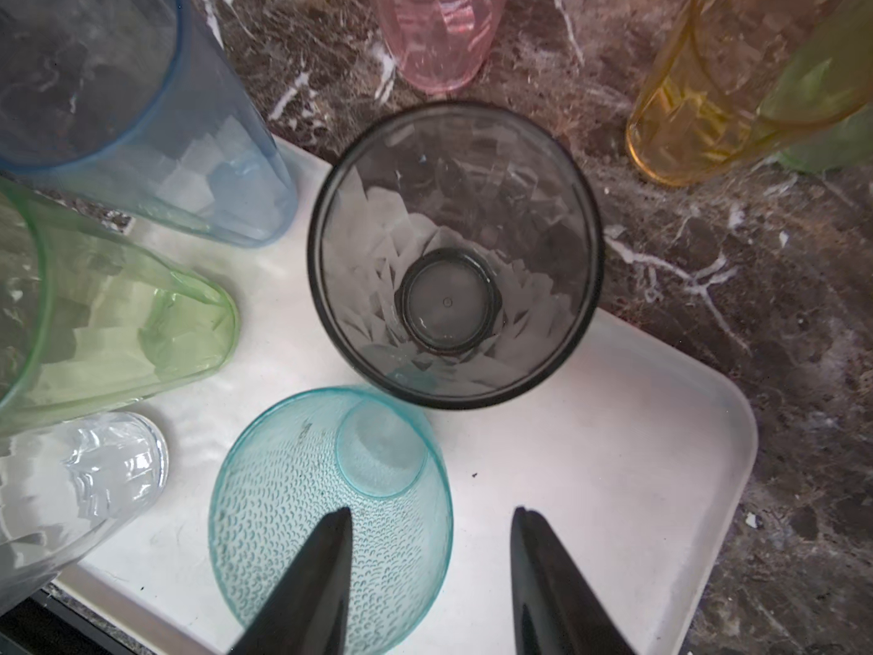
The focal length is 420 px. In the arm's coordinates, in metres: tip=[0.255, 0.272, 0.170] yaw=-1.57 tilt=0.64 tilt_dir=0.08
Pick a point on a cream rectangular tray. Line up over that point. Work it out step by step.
Cream rectangular tray: pixel (620, 449)
Where the gripper would land: (438, 435)
Error right in the picture ≈ 0.105 m
Error up in the picture ≈ -0.007 m
Picture right, in the arm's axes = (cos(yaw), sin(yaw)) = (cos(-1.57), sin(-1.57)) = (0.001, -1.000)
Picture up, in the arm's axes = (-sin(yaw), cos(yaw)) = (1.000, 0.001)
Move = error right * picture right + error up * picture up = 0.105 * (0.001, -1.000) + (-0.007) * (1.000, 0.001) = (-0.007, -0.105) m
New position = tip + move = (0.255, 0.272) + (-0.007, -0.105) = (0.248, 0.167) m
Distance to move = sqrt((-0.007)^2 + (-0.105)^2) = 0.105 m
Lined up before the move (within 0.02 m)? 0.105 >= 0.02, so no
